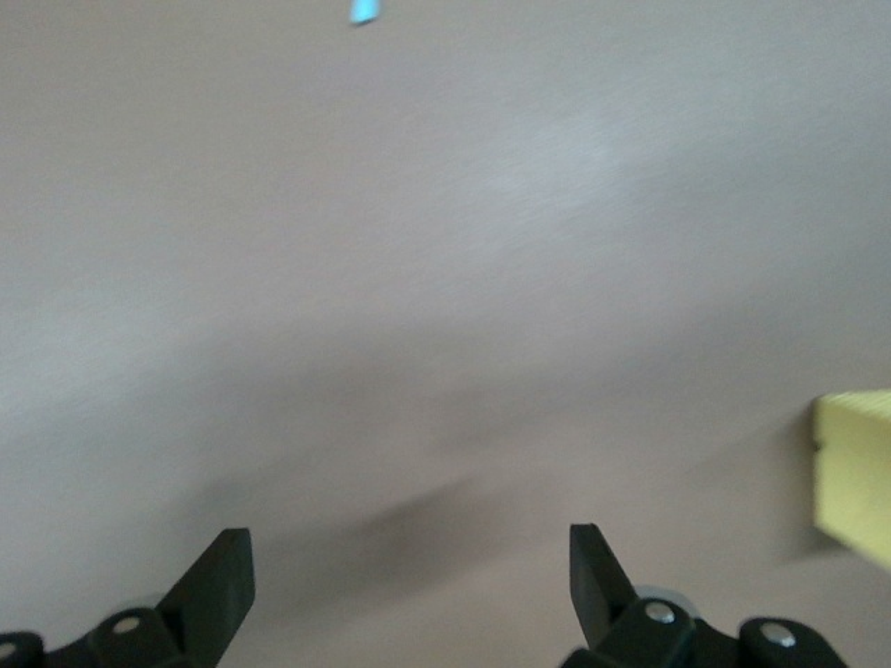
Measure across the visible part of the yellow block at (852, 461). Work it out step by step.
Real size ≈ 6.6 cm
Edge pixels: (852, 393), (852, 547)
Size in the image = 547 − 393 = 154 px
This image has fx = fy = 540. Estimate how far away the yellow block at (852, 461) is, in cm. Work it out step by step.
Distance from the camera = focal length × real size / size in the image = 540 × 6.6 / 154 = 23.1 cm
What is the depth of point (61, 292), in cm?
22.3
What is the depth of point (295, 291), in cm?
22.9
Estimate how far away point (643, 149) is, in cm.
23.1
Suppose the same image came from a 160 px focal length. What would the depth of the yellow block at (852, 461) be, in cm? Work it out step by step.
Distance from the camera = focal length × real size / size in the image = 160 × 6.6 / 154 = 6.9 cm
